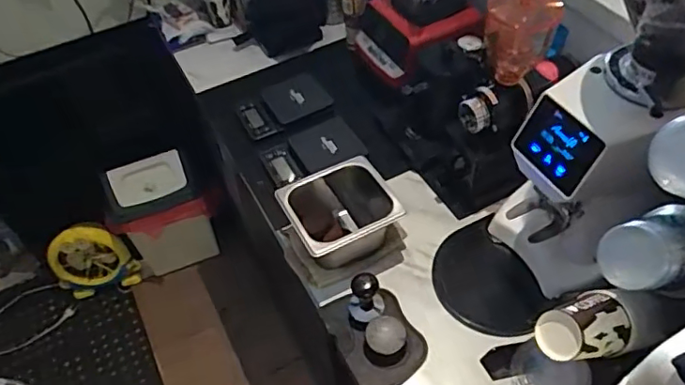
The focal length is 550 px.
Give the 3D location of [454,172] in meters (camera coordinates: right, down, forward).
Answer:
(0.200, -0.035, 0.990)

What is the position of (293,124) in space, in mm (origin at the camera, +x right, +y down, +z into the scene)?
(-101, -139, 1136)

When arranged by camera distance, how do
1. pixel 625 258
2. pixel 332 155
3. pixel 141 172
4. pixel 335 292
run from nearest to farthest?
1. pixel 625 258
2. pixel 335 292
3. pixel 332 155
4. pixel 141 172

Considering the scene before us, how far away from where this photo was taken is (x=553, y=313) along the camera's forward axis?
582 millimetres

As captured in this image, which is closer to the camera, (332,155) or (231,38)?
(332,155)

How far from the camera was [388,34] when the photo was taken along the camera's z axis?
113.5 centimetres

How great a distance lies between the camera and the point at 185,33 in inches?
53.76

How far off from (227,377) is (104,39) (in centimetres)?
98.4

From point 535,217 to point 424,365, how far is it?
0.975ft

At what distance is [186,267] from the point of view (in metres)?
1.812

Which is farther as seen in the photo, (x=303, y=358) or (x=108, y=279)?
(x=108, y=279)

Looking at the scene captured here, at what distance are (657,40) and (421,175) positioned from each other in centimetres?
45.7

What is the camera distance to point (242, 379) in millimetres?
1608

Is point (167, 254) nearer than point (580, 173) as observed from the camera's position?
No

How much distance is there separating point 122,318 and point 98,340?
0.094 metres

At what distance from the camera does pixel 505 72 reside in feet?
2.844

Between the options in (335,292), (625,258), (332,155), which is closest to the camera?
(625,258)

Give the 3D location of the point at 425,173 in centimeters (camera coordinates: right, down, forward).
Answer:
(15.7, -3.6, 105.0)

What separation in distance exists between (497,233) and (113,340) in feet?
4.220

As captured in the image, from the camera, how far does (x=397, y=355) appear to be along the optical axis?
0.832m

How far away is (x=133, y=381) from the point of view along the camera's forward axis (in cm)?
160.5

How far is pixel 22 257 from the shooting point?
1857 mm

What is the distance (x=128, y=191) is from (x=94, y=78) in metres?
0.343
